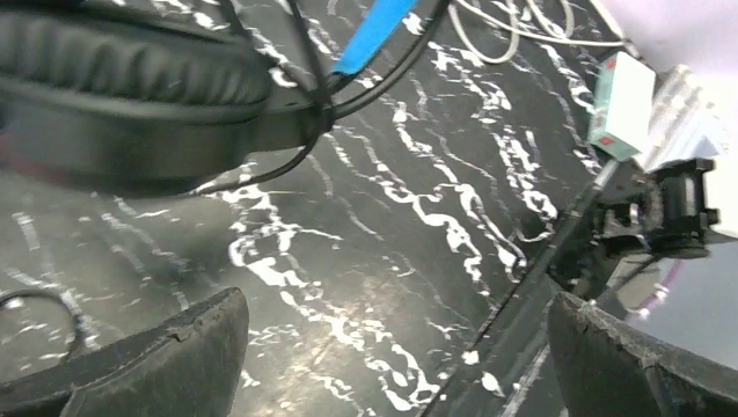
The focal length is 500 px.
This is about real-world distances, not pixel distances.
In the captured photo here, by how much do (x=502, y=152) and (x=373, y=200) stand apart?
16.0 cm

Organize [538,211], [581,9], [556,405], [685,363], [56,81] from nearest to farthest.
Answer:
[685,363] → [56,81] → [556,405] → [538,211] → [581,9]

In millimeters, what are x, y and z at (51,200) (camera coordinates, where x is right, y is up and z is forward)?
(-222, 5, 365)

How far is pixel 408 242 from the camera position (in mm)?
460

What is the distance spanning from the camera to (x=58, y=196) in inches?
14.47

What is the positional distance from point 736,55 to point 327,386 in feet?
2.085

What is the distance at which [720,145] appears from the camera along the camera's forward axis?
66.7 centimetres

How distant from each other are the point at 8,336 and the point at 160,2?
27.4 cm

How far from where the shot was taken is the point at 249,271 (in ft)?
1.322

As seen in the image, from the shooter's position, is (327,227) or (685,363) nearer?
(685,363)

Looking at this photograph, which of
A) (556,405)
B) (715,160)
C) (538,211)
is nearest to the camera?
(715,160)

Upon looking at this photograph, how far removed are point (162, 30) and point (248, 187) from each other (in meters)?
0.251

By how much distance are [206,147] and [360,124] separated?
0.970ft

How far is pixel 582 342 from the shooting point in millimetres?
114

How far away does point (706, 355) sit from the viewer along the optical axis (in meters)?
0.575

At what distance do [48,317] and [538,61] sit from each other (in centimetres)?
52.6

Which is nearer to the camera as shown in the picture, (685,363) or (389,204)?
(685,363)

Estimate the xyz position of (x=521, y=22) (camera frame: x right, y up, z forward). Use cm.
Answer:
(17.6, 21.2, 57.2)

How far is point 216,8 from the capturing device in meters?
0.442

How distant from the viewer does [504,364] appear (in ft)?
1.545

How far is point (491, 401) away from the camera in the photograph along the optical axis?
17.99 inches

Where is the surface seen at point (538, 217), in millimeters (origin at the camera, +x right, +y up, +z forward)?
(180, -9, 521)

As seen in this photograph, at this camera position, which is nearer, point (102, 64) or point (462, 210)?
point (102, 64)
